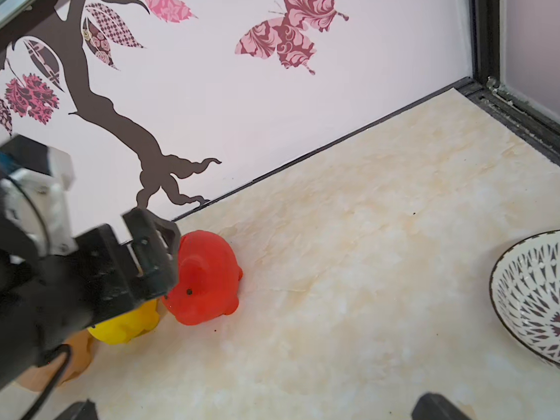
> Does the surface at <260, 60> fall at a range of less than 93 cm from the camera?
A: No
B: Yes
B
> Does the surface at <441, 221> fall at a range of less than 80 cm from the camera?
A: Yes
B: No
A
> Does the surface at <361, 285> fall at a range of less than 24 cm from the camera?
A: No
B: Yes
A
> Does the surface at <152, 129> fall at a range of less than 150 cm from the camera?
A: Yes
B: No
A
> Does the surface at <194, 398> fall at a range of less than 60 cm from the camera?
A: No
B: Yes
B
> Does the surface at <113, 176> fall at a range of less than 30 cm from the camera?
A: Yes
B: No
B
